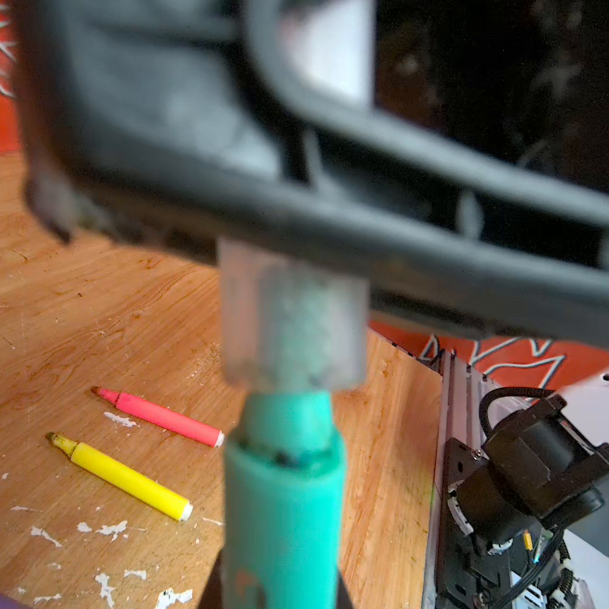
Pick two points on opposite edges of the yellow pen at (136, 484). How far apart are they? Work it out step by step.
True size ≈ 12.3 cm
Edges: (47, 435), (190, 514)
Size in the image = √((190 - 47)² + (514 - 435)²) = 163 px
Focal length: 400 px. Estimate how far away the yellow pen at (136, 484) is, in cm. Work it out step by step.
Depth = focal length × true size / size in the image = 400 × 12.3 / 163 = 30.2 cm
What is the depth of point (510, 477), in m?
0.348
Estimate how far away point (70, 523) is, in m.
0.278
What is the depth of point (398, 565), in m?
0.353
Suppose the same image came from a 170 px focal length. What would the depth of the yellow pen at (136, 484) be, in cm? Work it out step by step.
Depth = focal length × true size / size in the image = 170 × 12.3 / 163 = 12.8 cm
